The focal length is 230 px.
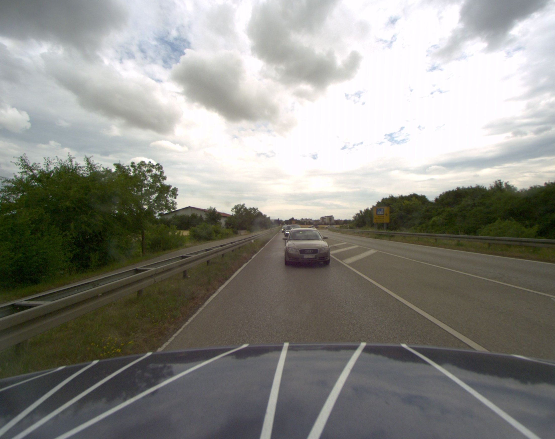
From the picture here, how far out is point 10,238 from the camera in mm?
6449

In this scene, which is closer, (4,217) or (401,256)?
(4,217)

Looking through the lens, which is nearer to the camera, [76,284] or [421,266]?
[76,284]

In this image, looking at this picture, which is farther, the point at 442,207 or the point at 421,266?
the point at 442,207

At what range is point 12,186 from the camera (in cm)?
1004

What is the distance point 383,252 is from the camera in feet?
41.7

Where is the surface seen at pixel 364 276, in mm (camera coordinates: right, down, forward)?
(2750, 1809, 6971)

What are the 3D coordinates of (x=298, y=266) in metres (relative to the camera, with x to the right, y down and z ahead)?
(0.84, 1.89, 8.94)

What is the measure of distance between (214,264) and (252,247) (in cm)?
649

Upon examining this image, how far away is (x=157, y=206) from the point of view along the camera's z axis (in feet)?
47.8

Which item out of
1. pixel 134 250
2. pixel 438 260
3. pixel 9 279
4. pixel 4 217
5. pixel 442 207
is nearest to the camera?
pixel 9 279

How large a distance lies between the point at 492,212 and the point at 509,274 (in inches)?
818

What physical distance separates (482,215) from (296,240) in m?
22.2

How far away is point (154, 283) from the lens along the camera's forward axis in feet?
14.8

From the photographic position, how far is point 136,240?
47.2 feet

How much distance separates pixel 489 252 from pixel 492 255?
54 centimetres

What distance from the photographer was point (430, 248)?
13531mm

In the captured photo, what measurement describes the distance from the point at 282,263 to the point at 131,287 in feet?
20.7

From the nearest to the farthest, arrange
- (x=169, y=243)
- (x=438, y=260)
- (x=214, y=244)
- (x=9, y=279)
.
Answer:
(x=9, y=279) → (x=438, y=260) → (x=169, y=243) → (x=214, y=244)

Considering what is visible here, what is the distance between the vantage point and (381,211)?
90.7 ft

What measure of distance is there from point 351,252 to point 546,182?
24.6 m

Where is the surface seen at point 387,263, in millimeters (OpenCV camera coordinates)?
(4456, 1804, 8964)

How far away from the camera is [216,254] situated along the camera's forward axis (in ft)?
26.8
